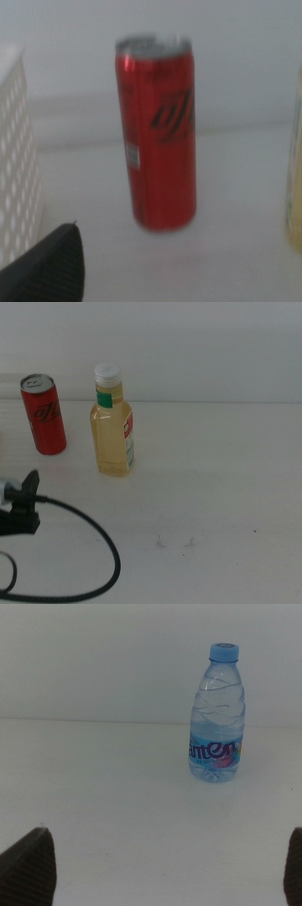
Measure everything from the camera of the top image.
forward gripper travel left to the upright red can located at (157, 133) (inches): 6.2
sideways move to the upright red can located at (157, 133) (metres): left by 0.023
